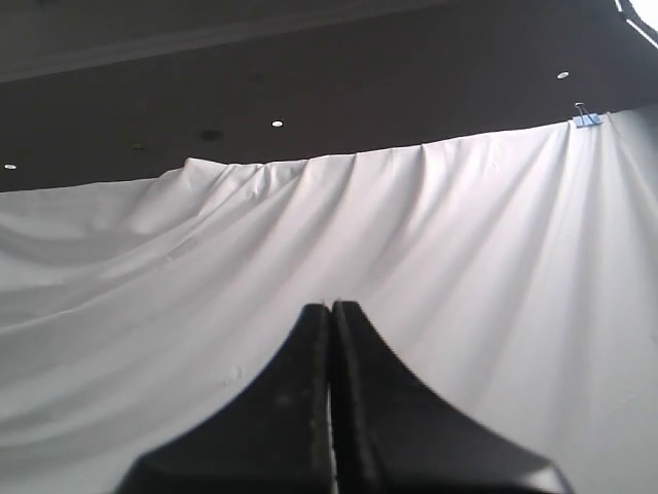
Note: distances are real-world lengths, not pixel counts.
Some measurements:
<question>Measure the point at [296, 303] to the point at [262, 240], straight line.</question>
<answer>The segment joining the point at [296, 303] and the point at [262, 240] has a length of 0.140 m.</answer>
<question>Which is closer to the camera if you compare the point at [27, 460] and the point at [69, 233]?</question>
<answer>Comparing how far the point at [27, 460] and the point at [69, 233] are from the camera, the nearer is the point at [27, 460].</answer>
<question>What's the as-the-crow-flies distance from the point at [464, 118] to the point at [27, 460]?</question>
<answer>A string stretched from the point at [464, 118] to the point at [27, 460] would measure 1.006 m.</answer>
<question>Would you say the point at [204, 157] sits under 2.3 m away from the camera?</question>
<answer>yes</answer>
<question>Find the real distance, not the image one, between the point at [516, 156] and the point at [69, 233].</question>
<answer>Measured point to point, the point at [516, 156] and the point at [69, 233] are 0.909 m apart.</answer>
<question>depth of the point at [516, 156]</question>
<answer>The distance between the lens and the point at [516, 156] is 1.022 m.</answer>
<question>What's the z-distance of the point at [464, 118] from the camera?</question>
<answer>The point at [464, 118] has a depth from the camera of 1.066 m.</answer>
